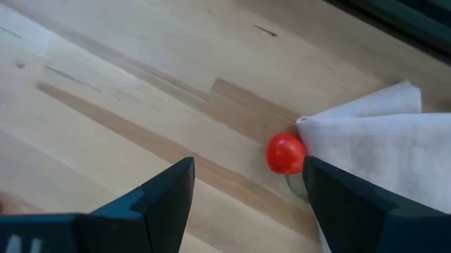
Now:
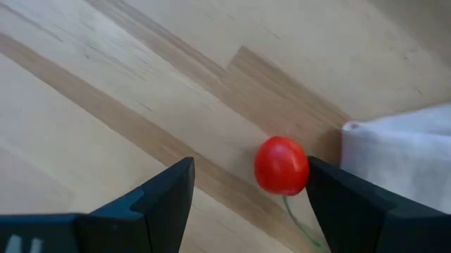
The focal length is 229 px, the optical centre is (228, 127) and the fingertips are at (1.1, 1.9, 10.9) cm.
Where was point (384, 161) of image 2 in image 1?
[329, 142]
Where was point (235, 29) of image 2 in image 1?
[211, 67]
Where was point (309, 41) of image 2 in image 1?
[262, 68]
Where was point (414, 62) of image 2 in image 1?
[338, 71]
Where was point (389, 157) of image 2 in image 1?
[331, 137]
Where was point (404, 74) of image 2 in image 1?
[333, 80]
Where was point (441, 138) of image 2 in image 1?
[366, 119]
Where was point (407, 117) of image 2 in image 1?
[340, 108]
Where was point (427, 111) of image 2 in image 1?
[354, 102]
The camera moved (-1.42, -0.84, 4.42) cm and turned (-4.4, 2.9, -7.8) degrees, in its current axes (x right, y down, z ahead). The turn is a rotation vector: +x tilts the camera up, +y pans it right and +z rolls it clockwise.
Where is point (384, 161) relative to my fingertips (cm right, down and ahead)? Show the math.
In image 1: (329, 142)
Lens distortion: small
With the camera's turn undone = (329, 142) rotated by (4.4, -2.9, 7.8) degrees = (313, 137)
Shift in x = 313 - 384 = -71 px
Pixels from centre = 313 - 228 = 85 px
Depth = (focal length * move right - pixels from centre * move ahead) / shift = (229 * (-1.42) - 85 * 4.42) / (-71) = (-325.18 - 375.7) / (-71) = -700.88 / (-71) = 9.9 cm
Right of the camera = (x - centre x) * depth / focal length = (384 - 228) * 9.9 / 229 = 6.7 cm
Down from the camera = (y - centre y) * depth / focal length = (161 - 127) * 9.9 / 229 = 1.5 cm
From the fingertips = (right, down, depth) - fingertips = (6.7, 1.5, 9.9) - (1.1, 1.9, 10.9) = (5.6, -0.4, -1.0) cm
Is that point where the fingertips would close? no
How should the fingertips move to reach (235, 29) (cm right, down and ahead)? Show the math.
In image 1: (211, 67)
Lens distortion: small
With the camera's turn undone = (211, 67) rotated by (4.4, -2.9, 7.8) degrees = (209, 45)
Shift in x = 209 - 235 = -26 px
Pixels from centre = 209 - 228 = -19 px
Depth = (focal length * move right - pixels from centre * move ahead) / shift = (229 * (-1.42) - (-19) * 4.42) / (-26) = (-325.18 - (-83.98)) / (-26) = -241.2 / (-26) = 9.3 cm
Right of the camera = (x - centre x) * depth / focal length = (235 - 228) * 9.3 / 229 = 0.3 cm
Down from the camera = (y - centre y) * depth / focal length = (29 - 127) * 9.3 / 229 = -4.0 cm
From the fingertips = (right, down, depth) - fingertips = (0.3, -4.0, 9.3) - (1.1, 1.9, 10.9) = (-0.8, -5.9, -1.6) cm
Is that point where the fingertips would close? no
